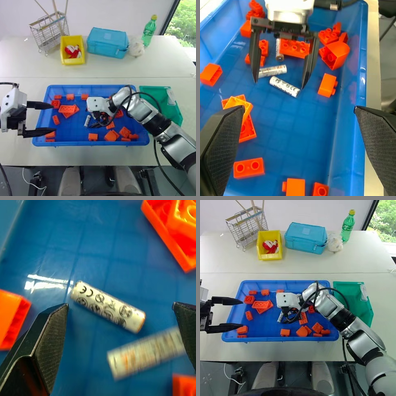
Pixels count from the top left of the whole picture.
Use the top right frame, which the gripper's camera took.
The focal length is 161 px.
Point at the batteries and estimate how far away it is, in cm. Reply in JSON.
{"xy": [283, 87], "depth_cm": 23.3}
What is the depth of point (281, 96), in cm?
23.3
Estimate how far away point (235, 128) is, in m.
0.08
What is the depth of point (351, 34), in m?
0.27
